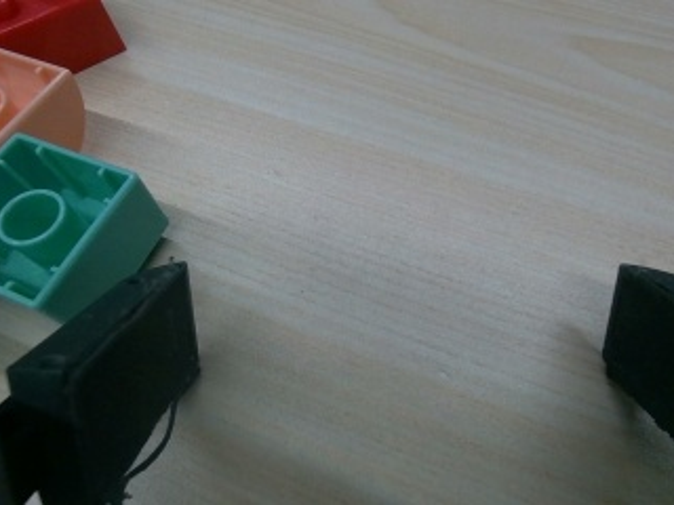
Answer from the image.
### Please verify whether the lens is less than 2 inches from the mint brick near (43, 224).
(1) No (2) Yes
1

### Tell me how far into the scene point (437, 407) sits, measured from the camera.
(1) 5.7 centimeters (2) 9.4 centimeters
2

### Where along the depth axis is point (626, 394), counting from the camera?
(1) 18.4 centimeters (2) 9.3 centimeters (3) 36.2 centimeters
2

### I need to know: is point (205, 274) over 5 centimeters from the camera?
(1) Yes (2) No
1

